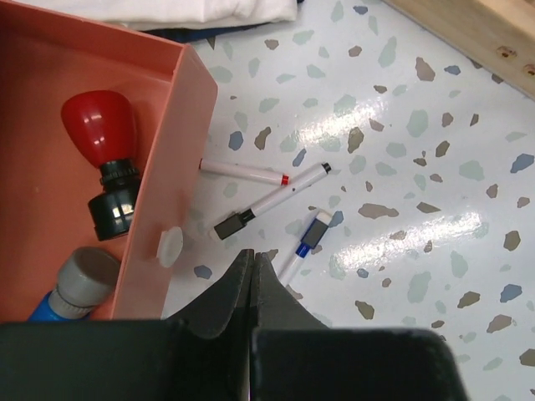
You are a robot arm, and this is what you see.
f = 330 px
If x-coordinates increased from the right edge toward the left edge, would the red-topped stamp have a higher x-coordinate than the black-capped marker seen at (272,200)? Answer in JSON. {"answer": "yes"}
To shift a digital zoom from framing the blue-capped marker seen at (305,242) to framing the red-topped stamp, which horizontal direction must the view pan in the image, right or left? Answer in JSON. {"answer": "left"}
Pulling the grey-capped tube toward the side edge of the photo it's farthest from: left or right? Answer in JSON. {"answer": "right"}
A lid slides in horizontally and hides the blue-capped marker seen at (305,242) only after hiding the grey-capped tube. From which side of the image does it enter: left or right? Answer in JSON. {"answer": "left"}
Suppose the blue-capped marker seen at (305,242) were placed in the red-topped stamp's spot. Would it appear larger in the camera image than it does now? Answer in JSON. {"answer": "yes"}
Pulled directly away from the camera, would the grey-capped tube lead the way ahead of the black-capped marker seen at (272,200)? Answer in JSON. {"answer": "no"}
